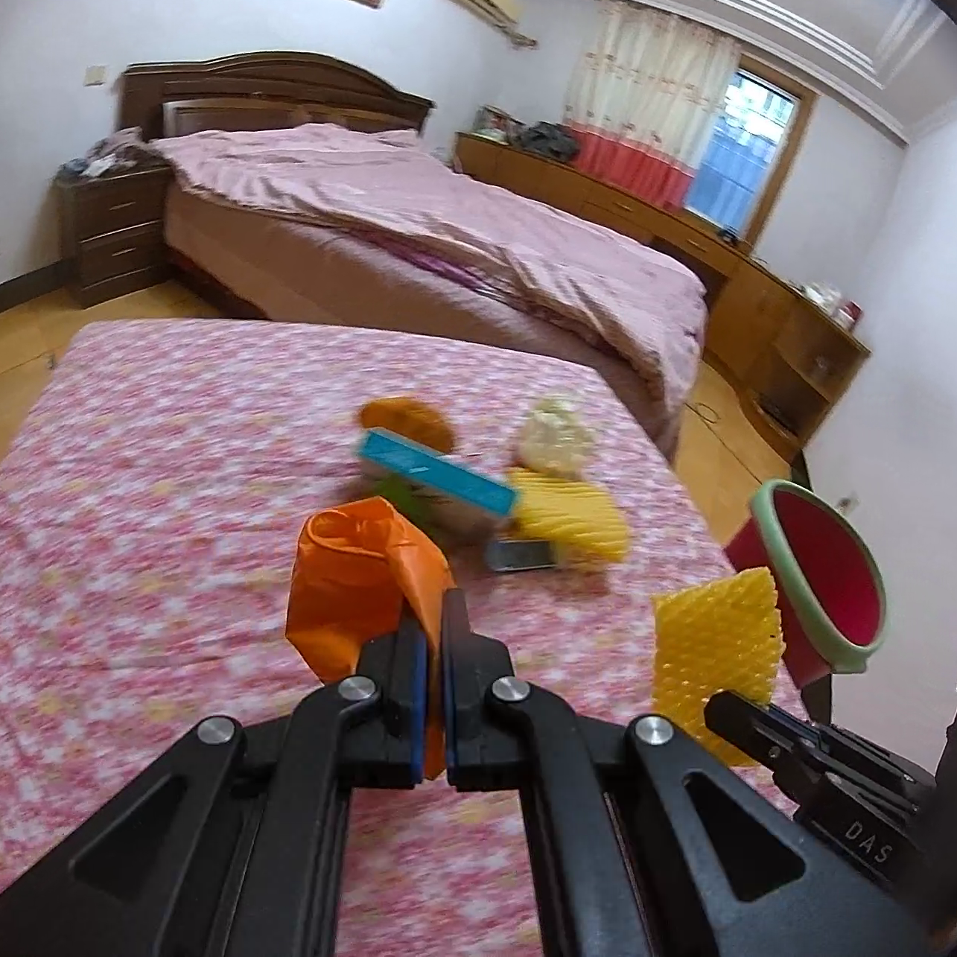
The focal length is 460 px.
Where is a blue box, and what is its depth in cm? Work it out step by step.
Position in the image: (439, 472)
Opposite edges: (357, 450), (505, 519)
Size in pixels = √((505 − 357)² + (519 − 450)²) = 163 px
Real size ≈ 8.5 cm
Depth = focal length × real size ÷ size in pixels = 460 × 8.5 ÷ 163 = 24.0 cm
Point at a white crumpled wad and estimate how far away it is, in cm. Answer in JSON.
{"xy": [553, 436], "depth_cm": 32.0}
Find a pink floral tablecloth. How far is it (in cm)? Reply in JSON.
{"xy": [147, 510], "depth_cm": 22.4}
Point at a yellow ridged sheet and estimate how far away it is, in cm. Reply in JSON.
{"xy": [571, 520], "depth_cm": 26.2}
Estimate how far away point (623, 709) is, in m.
0.215
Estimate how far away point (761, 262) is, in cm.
238.3
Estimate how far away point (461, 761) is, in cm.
6.6
